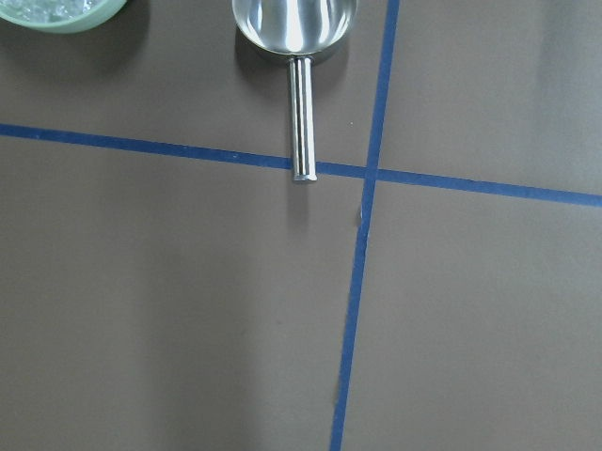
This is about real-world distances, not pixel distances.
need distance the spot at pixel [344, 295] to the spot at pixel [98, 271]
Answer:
Roughly 214 millimeters.
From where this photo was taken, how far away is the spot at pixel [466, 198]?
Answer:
Roughly 379 millimeters.
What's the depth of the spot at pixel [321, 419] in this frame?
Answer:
Around 381 millimeters.
